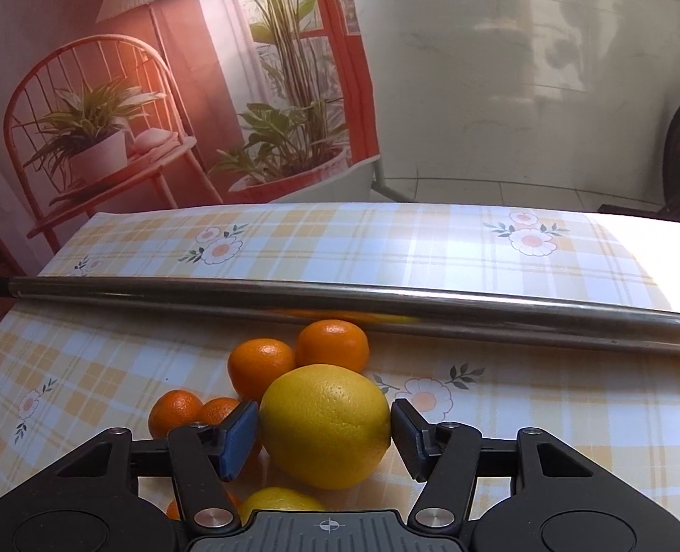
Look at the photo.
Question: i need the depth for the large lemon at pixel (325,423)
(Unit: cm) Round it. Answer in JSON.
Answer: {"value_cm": 12}

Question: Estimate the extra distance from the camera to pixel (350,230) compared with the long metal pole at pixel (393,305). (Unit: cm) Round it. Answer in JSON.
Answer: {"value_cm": 11}

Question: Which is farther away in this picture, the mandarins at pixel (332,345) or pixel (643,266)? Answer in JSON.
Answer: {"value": "pixel (643,266)"}

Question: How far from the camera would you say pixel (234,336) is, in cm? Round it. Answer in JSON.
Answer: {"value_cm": 25}

